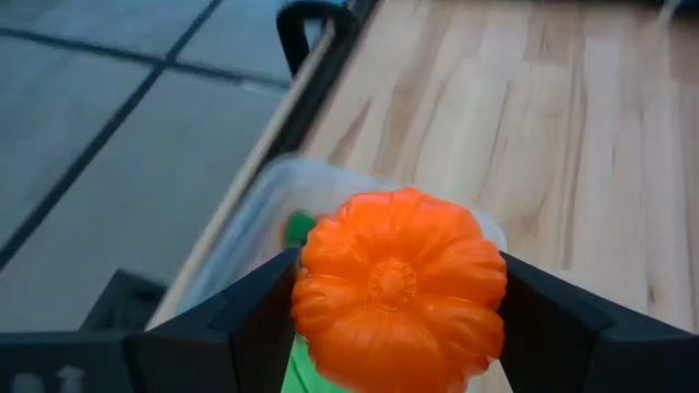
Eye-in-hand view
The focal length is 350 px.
> Is the spot at pixel (665, 191) at less than 0.1 m from the camera? Yes or no?
no
> what is distance of the spot at pixel (462, 102) to the camera
0.35 m
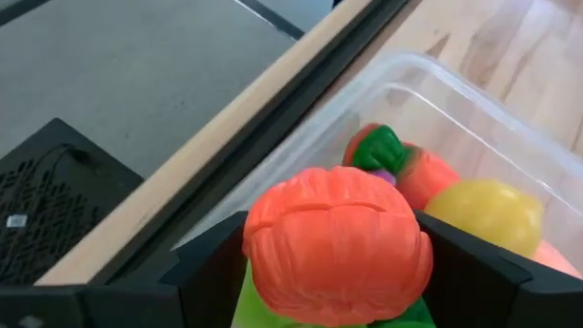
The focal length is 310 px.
> Is the spot at pixel (426, 276) at less than 0.2 m from the camera? Yes or no?
yes
> what is distance of the spot at pixel (112, 216) to the camera
0.17 m
